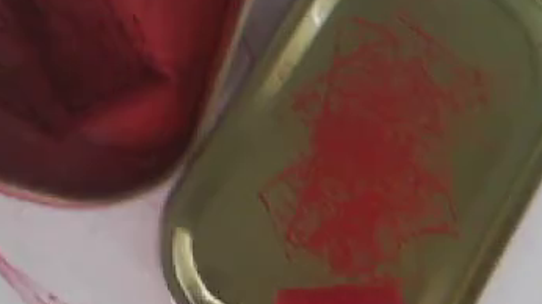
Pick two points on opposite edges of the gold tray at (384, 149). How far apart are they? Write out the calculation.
Actual size: about 8.4 cm
Opposite edges: (253, 73), (518, 219)
Apparent size = sqrt((518 - 253)^2 + (219 - 73)^2) = 303 px
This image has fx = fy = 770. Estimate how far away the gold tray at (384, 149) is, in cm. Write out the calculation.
Depth = focal length * actual size / apparent size = 770 * 8.4 / 303 = 21.3 cm
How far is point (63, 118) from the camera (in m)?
0.158
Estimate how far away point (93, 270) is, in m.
0.173
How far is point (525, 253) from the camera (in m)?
0.225
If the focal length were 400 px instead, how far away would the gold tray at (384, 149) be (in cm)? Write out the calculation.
Depth = focal length * actual size / apparent size = 400 * 8.4 / 303 = 11.1 cm
